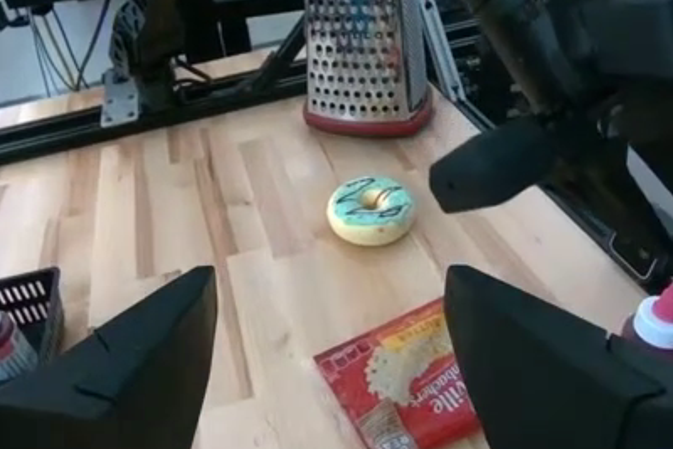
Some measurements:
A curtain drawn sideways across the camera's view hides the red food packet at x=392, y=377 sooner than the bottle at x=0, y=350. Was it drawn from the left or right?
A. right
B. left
A. right
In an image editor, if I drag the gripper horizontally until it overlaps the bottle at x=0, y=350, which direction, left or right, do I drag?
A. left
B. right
A. left
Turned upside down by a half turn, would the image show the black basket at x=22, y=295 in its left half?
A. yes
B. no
B. no
